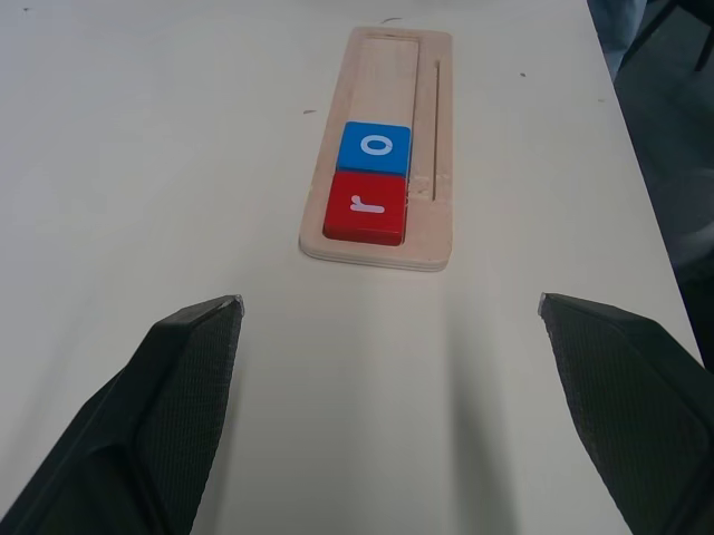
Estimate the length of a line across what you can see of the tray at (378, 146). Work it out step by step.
Actual size ≈ 6.0 cm
Edge pixels: (321, 142), (452, 153)
Apparent size = √((452 - 321)² + (153 - 142)²) = 131 px
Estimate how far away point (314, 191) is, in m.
0.187
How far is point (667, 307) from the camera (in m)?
0.168
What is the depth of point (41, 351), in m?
0.153
